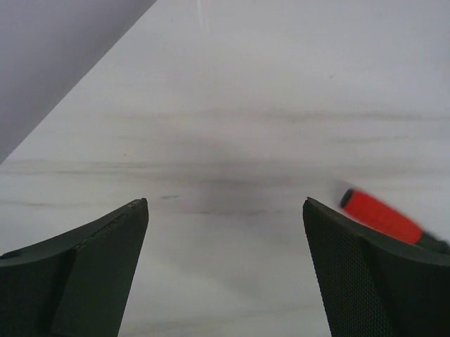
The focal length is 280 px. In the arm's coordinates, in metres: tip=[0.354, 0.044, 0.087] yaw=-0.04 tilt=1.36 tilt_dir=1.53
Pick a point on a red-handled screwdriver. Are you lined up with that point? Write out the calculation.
Red-handled screwdriver: at (375, 214)
Going straight down, the gripper lands at: (216, 238)
Error right in the image ≈ 0.118 m
Error up in the image ≈ 0.012 m
Image right, in the arm's axes = (cos(yaw), sin(yaw)) = (cos(-0.04), sin(-0.04)) = (0.999, -0.040)
Image up, in the arm's axes = (-sin(yaw), cos(yaw)) = (0.040, 0.999)
Move = error right × image right + error up × image up = 0.118 × (0.999, -0.040) + 0.012 × (0.040, 0.999) = (0.118, 0.007) m
Target = tip + move = (0.354, 0.044) + (0.118, 0.007) = (0.472, 0.051) m
Length of the move = √(0.118² + 0.007²) = 0.118 m
Lined up (within 0.02 m)? 0.118 ≥ 0.02, so no
